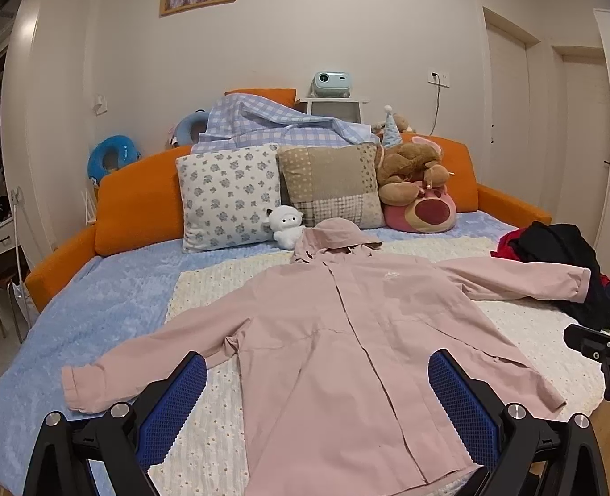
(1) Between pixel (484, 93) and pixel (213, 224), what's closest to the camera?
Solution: pixel (213, 224)
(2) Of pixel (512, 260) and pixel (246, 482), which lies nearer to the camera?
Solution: pixel (246, 482)
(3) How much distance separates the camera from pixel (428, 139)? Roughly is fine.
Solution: around 1187 mm
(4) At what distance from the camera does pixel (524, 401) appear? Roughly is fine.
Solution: around 303 mm
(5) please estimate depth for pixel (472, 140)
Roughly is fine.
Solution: around 1545 mm
